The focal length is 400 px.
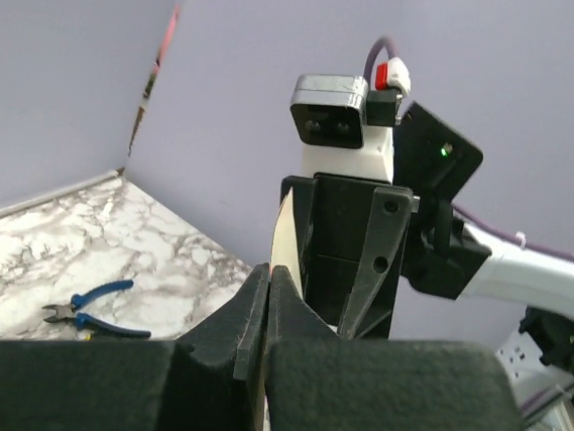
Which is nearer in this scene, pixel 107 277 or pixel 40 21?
pixel 40 21

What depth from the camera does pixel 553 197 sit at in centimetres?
68.7

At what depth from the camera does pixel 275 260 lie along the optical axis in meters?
0.17

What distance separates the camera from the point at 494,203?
2.367 feet

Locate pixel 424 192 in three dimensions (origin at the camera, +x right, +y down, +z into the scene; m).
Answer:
(0.110, -0.019, 0.316)

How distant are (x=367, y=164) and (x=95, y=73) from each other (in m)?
0.65

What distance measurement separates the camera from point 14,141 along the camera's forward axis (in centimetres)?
63.7

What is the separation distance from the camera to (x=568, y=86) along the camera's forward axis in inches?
24.68

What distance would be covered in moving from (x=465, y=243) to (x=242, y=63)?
1.989 ft

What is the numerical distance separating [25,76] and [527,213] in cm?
85.8

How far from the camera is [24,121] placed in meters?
0.63

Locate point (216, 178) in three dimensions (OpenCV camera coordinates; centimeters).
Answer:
(-15.9, -8.4, 89.7)

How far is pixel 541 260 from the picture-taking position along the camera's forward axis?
373 mm

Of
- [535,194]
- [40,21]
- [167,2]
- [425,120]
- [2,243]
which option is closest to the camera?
[425,120]

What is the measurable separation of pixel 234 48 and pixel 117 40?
8.43 inches

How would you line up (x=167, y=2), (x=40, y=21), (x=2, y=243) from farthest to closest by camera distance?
(x=167, y=2)
(x=2, y=243)
(x=40, y=21)

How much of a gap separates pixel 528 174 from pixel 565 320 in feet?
1.08

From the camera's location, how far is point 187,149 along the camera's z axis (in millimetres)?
899

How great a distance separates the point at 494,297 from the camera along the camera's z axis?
1.237 feet

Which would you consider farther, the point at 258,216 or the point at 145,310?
the point at 258,216

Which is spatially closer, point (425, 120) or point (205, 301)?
point (425, 120)

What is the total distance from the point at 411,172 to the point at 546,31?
501 millimetres

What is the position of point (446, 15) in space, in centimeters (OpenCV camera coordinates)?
(26.2, -32.8, 64.9)
